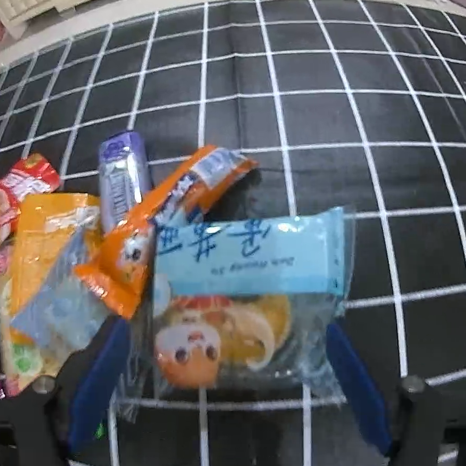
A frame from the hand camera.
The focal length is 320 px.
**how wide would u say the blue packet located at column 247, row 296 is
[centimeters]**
7.6 cm.

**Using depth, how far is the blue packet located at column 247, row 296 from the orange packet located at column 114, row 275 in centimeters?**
5.6 cm.

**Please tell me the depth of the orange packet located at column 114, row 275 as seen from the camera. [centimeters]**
12.9 cm.

